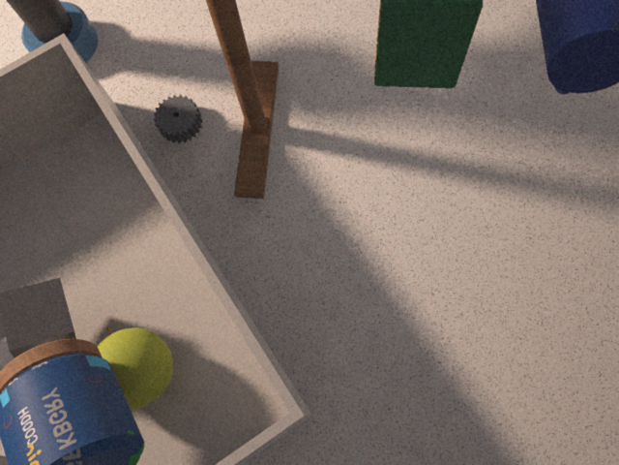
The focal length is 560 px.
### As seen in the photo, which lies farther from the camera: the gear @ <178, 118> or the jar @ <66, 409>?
the gear

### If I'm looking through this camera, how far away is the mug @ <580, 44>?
16.8 inches

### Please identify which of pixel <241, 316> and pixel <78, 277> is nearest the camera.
pixel <241, 316>

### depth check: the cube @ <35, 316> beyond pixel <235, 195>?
no

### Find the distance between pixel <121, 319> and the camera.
21.7 inches

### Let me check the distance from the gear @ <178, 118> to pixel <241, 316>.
10.4 inches

